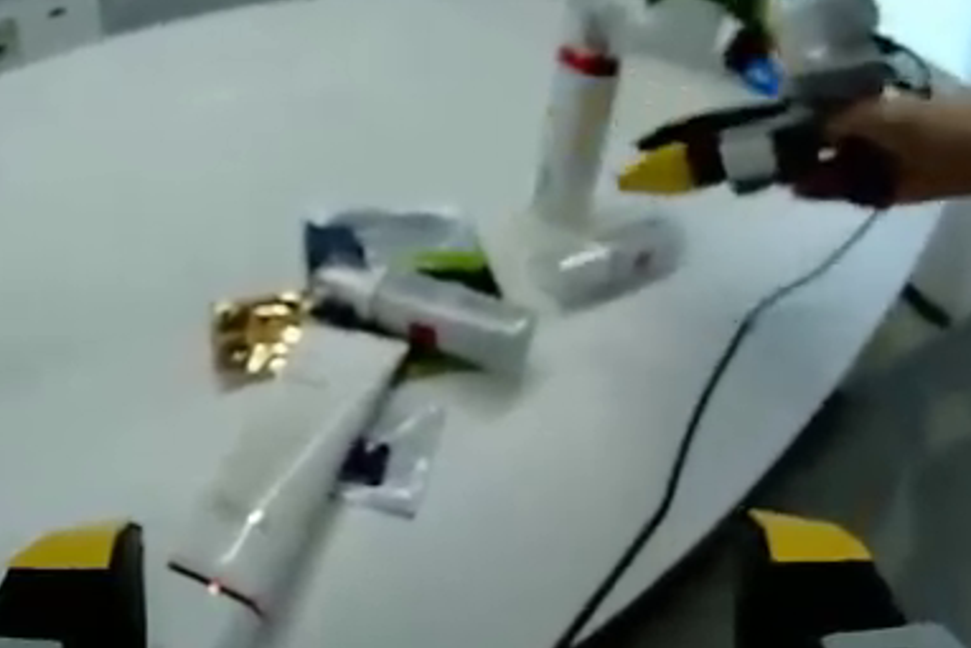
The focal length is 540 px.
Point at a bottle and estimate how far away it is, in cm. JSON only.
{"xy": [481, 331], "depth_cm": 26.9}
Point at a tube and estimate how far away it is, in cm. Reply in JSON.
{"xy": [237, 550], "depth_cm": 17.9}
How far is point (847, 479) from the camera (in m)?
0.233
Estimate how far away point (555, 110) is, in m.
0.350
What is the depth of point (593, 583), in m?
0.201
